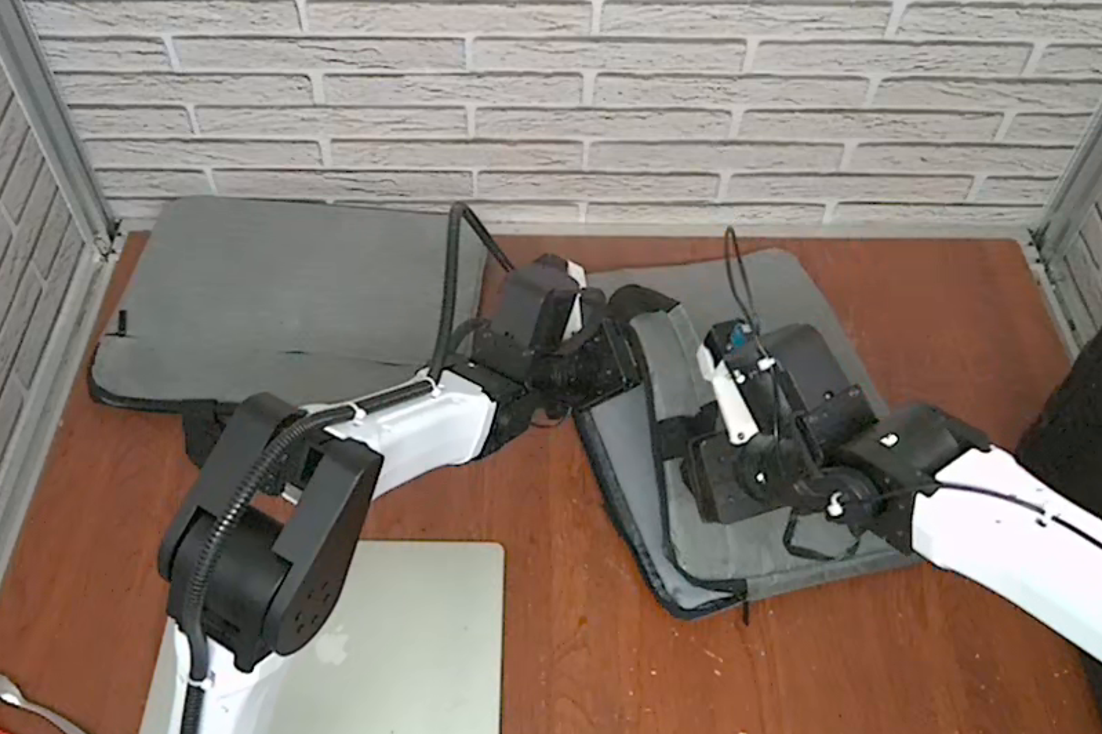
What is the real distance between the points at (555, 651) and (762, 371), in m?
0.389
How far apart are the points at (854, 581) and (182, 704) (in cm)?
61.7
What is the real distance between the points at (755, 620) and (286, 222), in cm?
70.5
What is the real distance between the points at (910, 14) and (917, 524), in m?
0.676
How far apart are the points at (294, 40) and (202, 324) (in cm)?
32.3
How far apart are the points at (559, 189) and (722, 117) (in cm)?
21.2
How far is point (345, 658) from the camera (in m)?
0.885
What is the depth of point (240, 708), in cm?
58.4
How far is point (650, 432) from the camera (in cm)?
90.1
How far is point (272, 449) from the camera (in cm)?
57.7
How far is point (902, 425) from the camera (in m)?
0.607
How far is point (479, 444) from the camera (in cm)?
74.5
